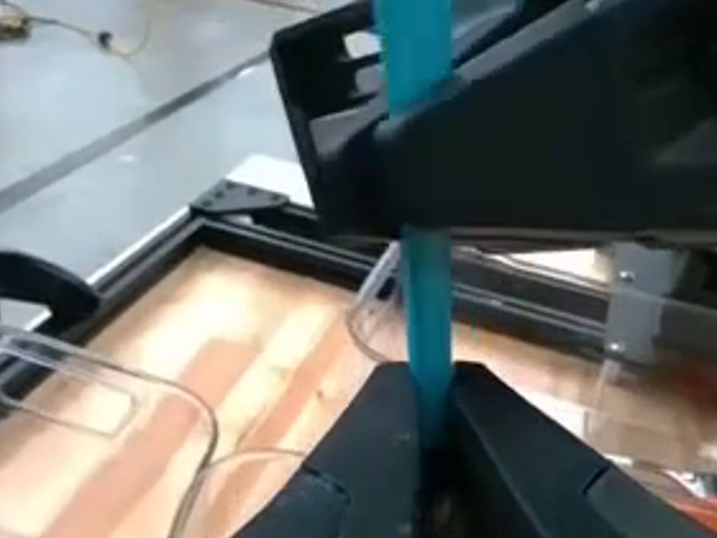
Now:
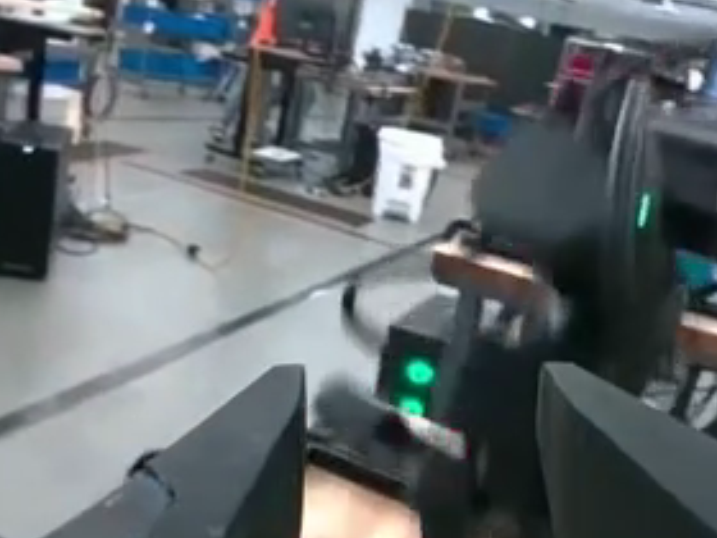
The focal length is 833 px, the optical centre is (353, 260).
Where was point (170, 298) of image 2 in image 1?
[85, 93]
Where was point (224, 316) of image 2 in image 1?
[147, 105]
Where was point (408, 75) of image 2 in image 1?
out of view
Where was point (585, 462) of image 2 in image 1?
on the gripper
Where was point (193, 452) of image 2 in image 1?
on the gripper
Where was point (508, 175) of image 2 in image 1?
moved
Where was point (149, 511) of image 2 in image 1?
on the gripper
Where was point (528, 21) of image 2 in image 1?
out of view
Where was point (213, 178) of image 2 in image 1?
out of view
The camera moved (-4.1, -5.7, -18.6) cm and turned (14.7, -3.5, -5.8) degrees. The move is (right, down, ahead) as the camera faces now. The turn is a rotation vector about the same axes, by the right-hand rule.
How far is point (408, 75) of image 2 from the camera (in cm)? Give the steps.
In image 1: out of view, so can't triangulate
Depth ~ 570.9 cm
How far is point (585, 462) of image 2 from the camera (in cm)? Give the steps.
In image 1: it moves with the camera, so can't triangulate
Depth ~ 8.9 cm
